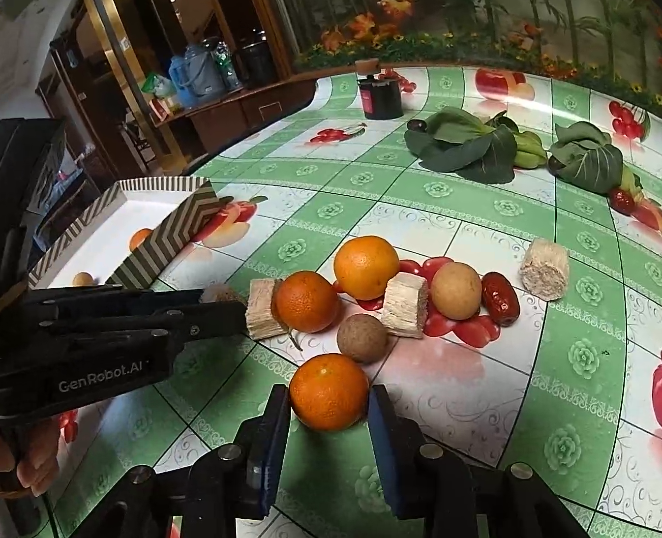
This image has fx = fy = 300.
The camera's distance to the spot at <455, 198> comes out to 216mm.
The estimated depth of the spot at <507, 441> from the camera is 95mm.
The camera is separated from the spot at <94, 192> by 2811mm.
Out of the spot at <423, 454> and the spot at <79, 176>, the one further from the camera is the spot at <79, 176>.
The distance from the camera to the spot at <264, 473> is 64mm.
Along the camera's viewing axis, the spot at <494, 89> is 342mm out.
